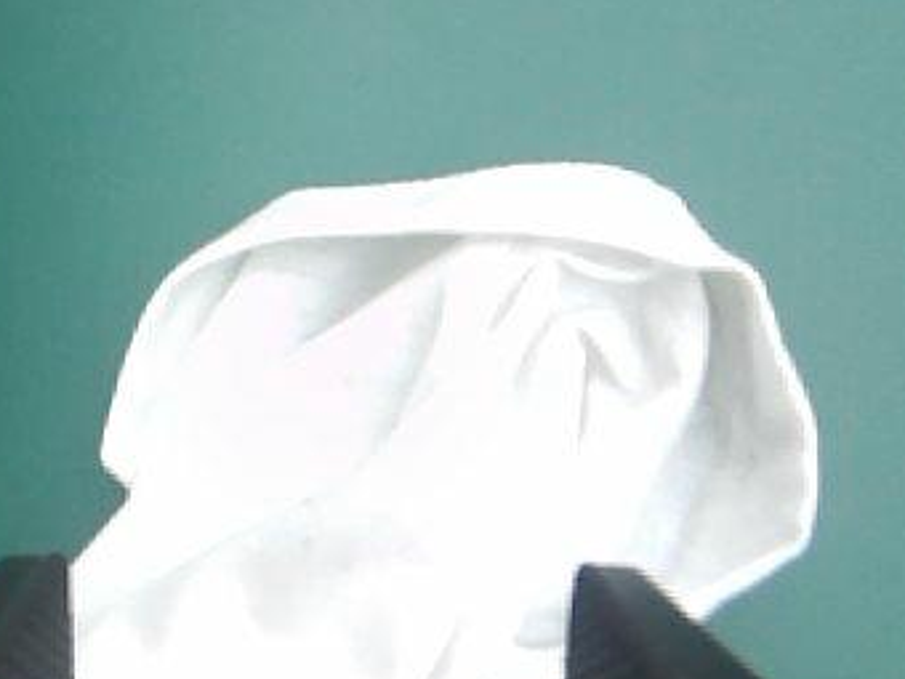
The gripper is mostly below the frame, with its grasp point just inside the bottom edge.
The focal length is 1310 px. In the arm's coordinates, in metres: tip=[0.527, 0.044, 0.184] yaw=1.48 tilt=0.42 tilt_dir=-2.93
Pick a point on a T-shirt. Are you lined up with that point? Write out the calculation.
T-shirt: at (440, 400)
Spot straight below the gripper: (384, 528)
Error right in the picture ~ 0.009 m
Error up in the picture ~ 0.021 m
Picture right, in the arm's axes = (cos(yaw), sin(yaw)) = (cos(1.48), sin(1.48)) = (0.091, 0.996)
Picture up, in the arm's axes = (-sin(yaw), cos(yaw)) = (-0.996, 0.091)
Move = error right * picture right + error up * picture up = 0.009 * (0.091, 0.996) + 0.021 * (-0.996, 0.091) = (-0.020, 0.011) m
Goal = tip + move = (0.527, 0.044) + (-0.020, 0.011) = (0.507, 0.055) m
Distance to move = sqrt((-0.020)**2 + 0.011**2) = 0.023 m
Lined up (within 0.02 m)? 0.023 >= 0.02, so no
